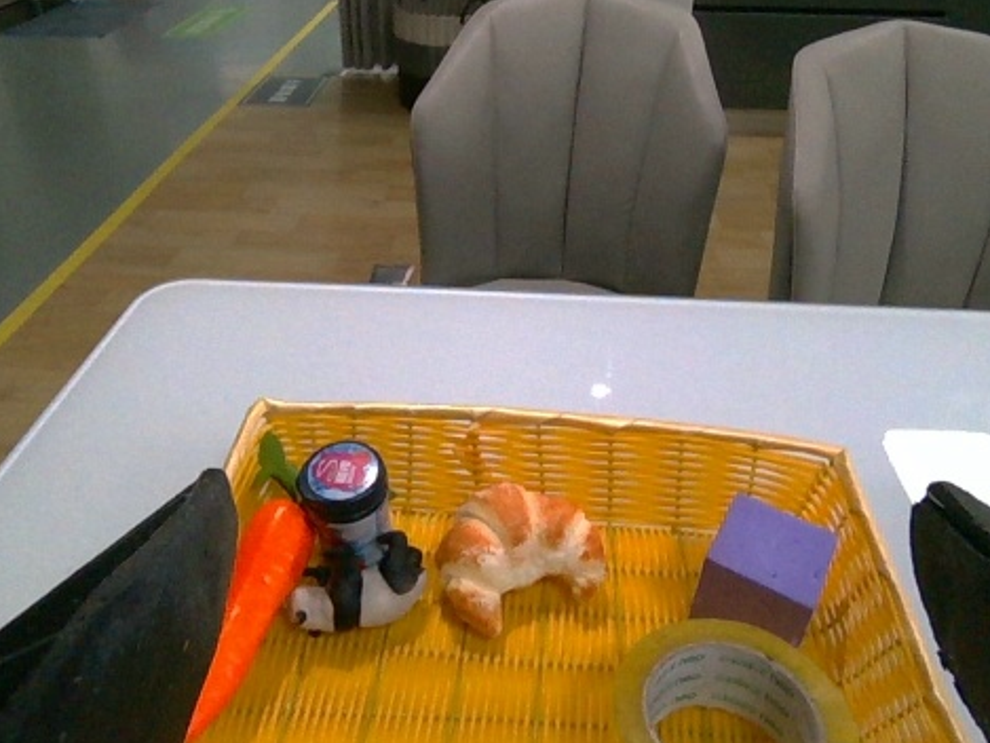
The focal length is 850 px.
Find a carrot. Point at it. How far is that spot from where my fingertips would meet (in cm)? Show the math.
Where the fingertips would meet: at (561, 506), depth ≈ 10.2 cm
Carrot: at (271, 558), depth ≈ 44.8 cm
Ahead = object depth - fingertip depth = 44.8 - 10.2 = 34.6 cm
Right of the fingertips ≈ -12.4 cm
Down from the fingertips ≈ 10.1 cm
Distance = √(ahead² + right² + down²) = √(34.6² + (-12.4)² + 10.1²) = 38.1 cm
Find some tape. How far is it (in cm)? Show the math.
Location: (697, 663)
Opposite edges: (613, 720), (851, 720)
Span in the image = 851 - 613 = 238 px
True span ≈ 10.7 cm
Depth = focal length · true span / span in the image = 850 · 10.7 / 238 = 38.2 cm
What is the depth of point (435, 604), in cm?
48.9
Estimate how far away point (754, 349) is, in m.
0.756
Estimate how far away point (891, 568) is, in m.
0.447
